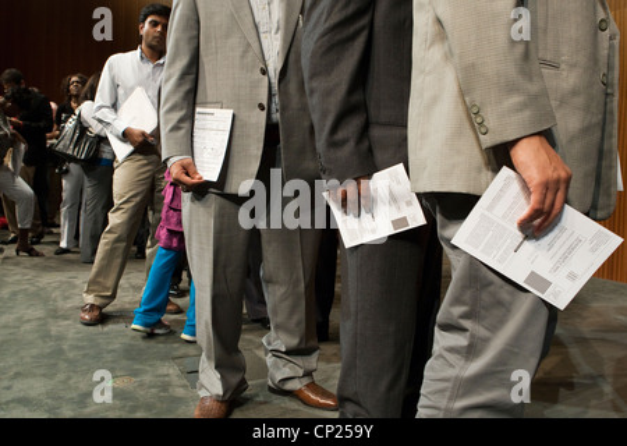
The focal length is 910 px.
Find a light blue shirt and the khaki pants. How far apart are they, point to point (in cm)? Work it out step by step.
Light blue shirt: pixel (124, 87), depth ~ 474.3 cm
Khaki pants: pixel (126, 222), depth ~ 469.3 cm
Difference in the image plane ~ 70.3 cm
Depth difference = 474.3 - 469.3 = 5.0 cm
Straight-line distance = sqrt(difference in the image plane**2 + depth difference**2) = sqrt(70.3**2 + 5.0**2) = 70.5 cm
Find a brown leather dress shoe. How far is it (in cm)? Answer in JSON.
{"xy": [311, 396], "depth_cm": 353.3}
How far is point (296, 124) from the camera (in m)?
3.388
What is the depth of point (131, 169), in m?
4.691
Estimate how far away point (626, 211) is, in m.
5.898
